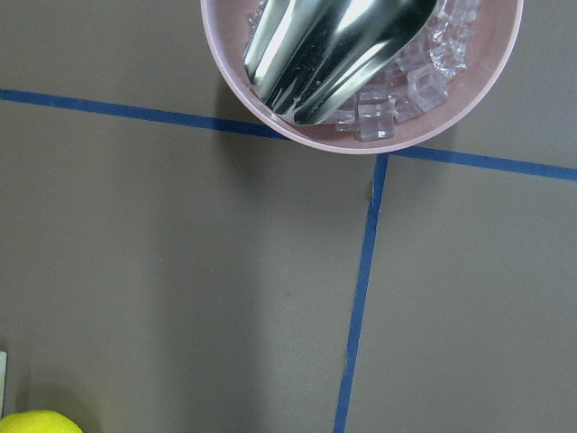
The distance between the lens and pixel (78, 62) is 362 millimetres.
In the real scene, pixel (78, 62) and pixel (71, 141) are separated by 68 millimetres, point to point.
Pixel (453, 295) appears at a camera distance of 364 millimetres.
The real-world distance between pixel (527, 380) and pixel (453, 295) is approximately 102 millimetres.
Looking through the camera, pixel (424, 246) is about 362 millimetres away.
